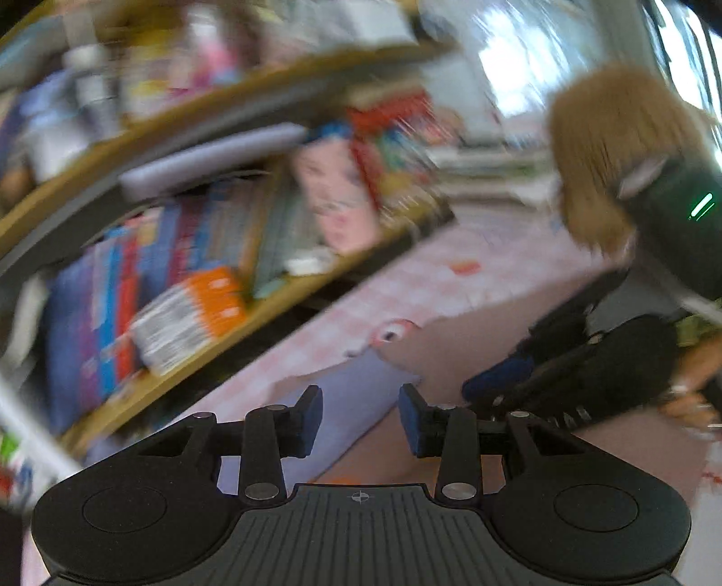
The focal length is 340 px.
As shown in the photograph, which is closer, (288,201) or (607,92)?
(607,92)

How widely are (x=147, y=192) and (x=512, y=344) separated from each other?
16.78 inches

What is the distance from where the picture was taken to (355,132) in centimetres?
50.9

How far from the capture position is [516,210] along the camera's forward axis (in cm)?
43.5

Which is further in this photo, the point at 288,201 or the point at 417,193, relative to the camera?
the point at 417,193

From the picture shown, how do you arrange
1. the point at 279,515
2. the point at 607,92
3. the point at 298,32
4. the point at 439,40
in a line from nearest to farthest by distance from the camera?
the point at 279,515
the point at 607,92
the point at 298,32
the point at 439,40

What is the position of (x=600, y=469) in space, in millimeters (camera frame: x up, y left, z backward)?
(-36, -54, -56)

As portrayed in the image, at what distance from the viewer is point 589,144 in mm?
297

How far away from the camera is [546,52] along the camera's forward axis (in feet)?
2.841

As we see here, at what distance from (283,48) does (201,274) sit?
0.333 m

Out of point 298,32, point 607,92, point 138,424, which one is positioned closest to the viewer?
point 607,92

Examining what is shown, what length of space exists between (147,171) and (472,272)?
371 mm

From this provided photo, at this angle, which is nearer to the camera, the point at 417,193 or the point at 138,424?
the point at 138,424

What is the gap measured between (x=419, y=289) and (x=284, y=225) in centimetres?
22.2

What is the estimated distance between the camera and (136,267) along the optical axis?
1.215 feet

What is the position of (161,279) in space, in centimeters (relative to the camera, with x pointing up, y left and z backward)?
(4.2, 26.7, -39.2)

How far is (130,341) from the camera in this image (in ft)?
1.239

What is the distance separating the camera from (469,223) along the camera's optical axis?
476mm

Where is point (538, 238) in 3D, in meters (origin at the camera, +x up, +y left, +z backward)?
(0.090, -0.216, -0.367)

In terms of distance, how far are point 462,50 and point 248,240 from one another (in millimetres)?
549

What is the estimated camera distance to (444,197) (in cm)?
52.4

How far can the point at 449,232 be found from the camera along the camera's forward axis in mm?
477

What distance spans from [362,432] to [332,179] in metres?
0.326
